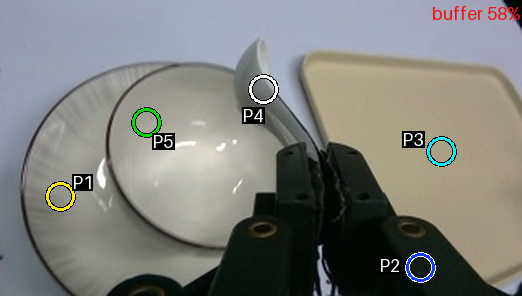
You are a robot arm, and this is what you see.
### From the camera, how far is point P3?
15.0 inches

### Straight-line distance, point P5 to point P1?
2.5 inches

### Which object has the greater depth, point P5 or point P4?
point P5

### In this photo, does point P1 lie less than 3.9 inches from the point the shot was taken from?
nope

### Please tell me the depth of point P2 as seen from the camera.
2.3 inches

